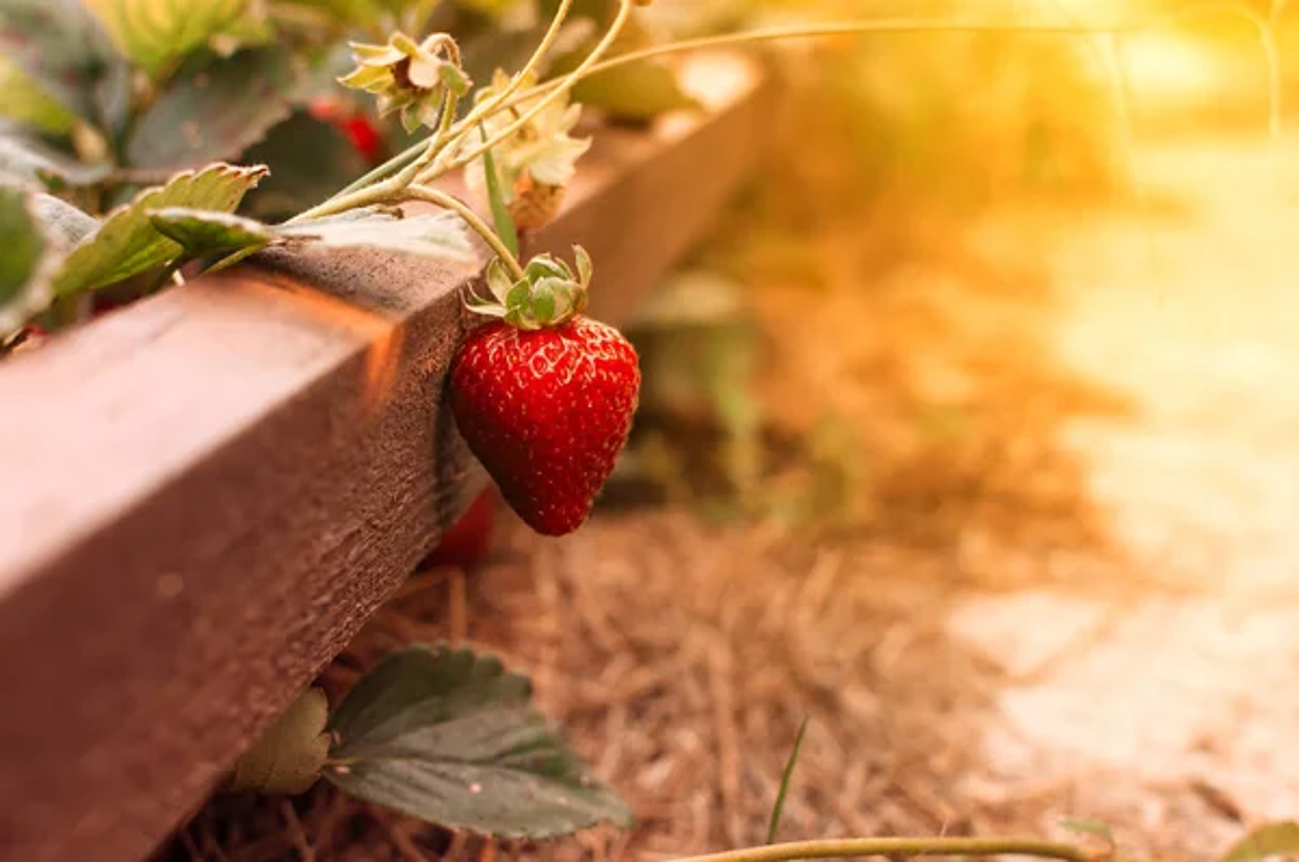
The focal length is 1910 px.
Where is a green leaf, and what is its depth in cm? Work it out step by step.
Position in the image: (462, 750)
Edge pixels: (343, 702), (631, 817)
Size in pixels = sqrt((631 - 343)**2 + (817 - 702)**2) = 310 px
Actual size ~ 5.8 cm
Distance from the camera = focal length * actual size / size in pixels = 1910 * 5.8 / 310 = 35.7 cm
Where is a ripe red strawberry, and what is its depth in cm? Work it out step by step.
Position in the image: (544, 395)
Edge pixels: (535, 258), (557, 533)
Size in pixels = sqrt((557 - 535)**2 + (533 - 258)**2) = 276 px
Actual size ~ 4.6 cm
Distance from the camera = focal length * actual size / size in pixels = 1910 * 4.6 / 276 = 31.8 cm
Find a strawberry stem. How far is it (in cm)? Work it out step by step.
Position in the image: (468, 221)
Edge pixels: (412, 185), (522, 267)
Size in pixels = sqrt((522 - 412)**2 + (267 - 185)**2) = 137 px
Actual size ~ 2.3 cm
Distance from the camera = focal length * actual size / size in pixels = 1910 * 2.3 / 137 = 32.1 cm
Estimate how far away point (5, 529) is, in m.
0.230
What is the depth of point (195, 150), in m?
0.394
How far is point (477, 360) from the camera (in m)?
0.317
